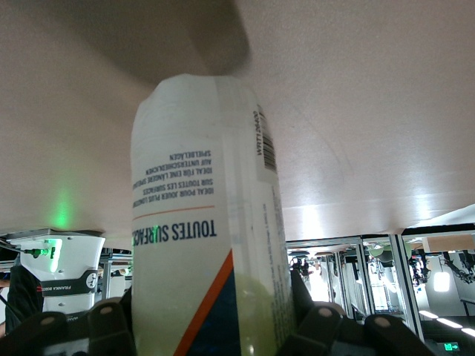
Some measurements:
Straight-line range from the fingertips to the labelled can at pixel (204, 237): 0.069 m.
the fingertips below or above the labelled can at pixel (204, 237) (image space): Below.
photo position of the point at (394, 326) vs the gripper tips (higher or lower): Lower.
